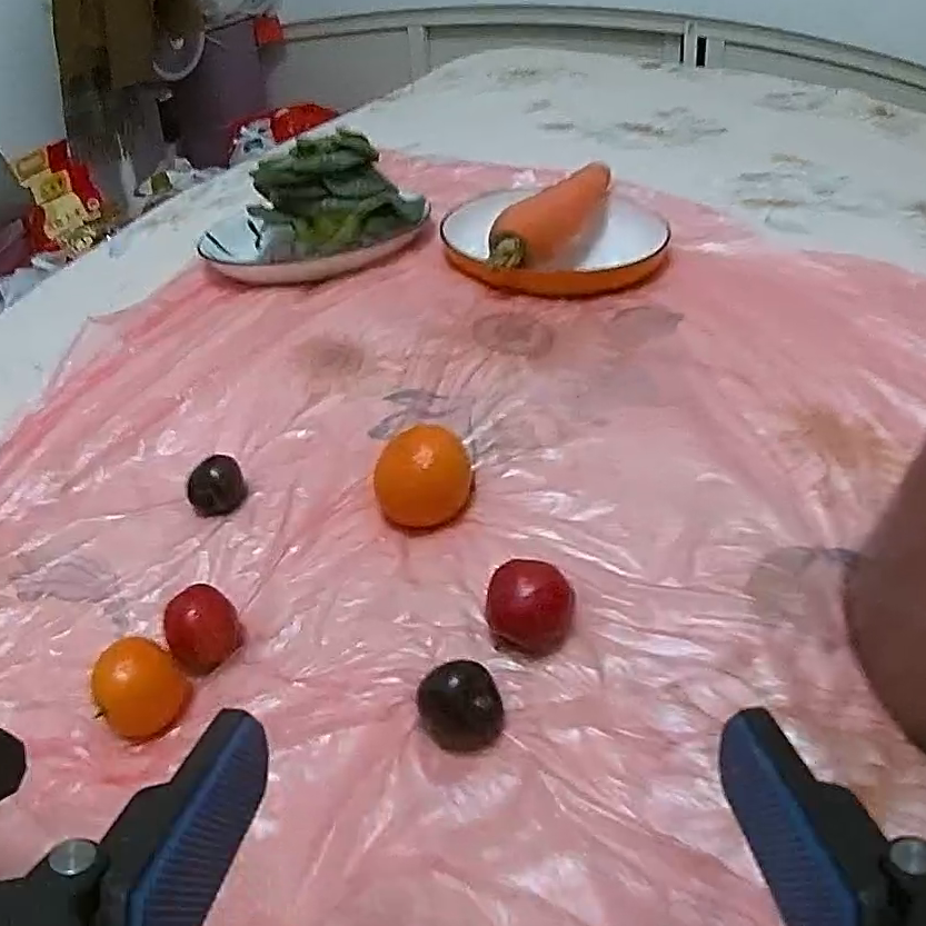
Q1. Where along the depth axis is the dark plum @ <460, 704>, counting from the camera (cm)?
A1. Roughly 21.4 cm from the viewpoint.

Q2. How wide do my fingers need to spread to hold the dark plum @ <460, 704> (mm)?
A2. 28 mm

